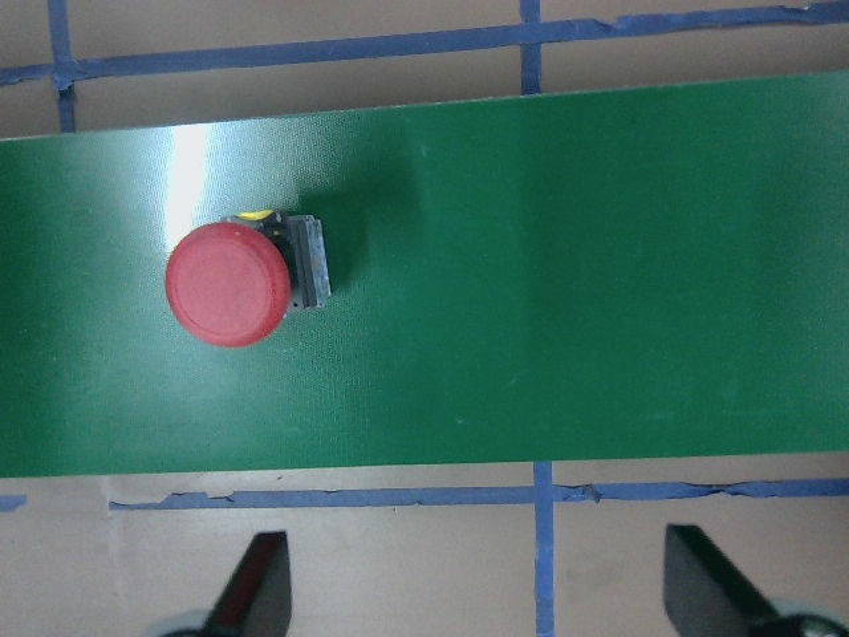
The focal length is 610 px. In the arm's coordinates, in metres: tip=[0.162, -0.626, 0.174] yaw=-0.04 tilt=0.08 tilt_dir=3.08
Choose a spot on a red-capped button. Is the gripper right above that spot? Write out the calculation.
Red-capped button: pixel (228, 288)
Going straight down, the gripper lands at: (476, 434)
Gap right in the picture ~ -0.077 m
Gap up in the picture ~ 0.066 m
Picture right, in the arm's axes = (cos(yaw), sin(yaw)) = (cos(-0.04), sin(-0.04)) = (0.999, -0.040)
Picture up, in the arm's axes = (-sin(yaw), cos(yaw)) = (0.040, 0.999)
Move = gap right * picture right + gap up * picture up = -0.077 * (0.999, -0.040) + 0.066 * (0.040, 0.999) = (-0.074, 0.069) m
Goal = tip + move = (0.162, -0.626) + (-0.074, 0.069) = (0.088, -0.557) m
Distance to move = sqrt((-0.074)**2 + 0.069**2) = 0.101 m
Lined up (within 0.02 m)? 0.101 >= 0.02, so no
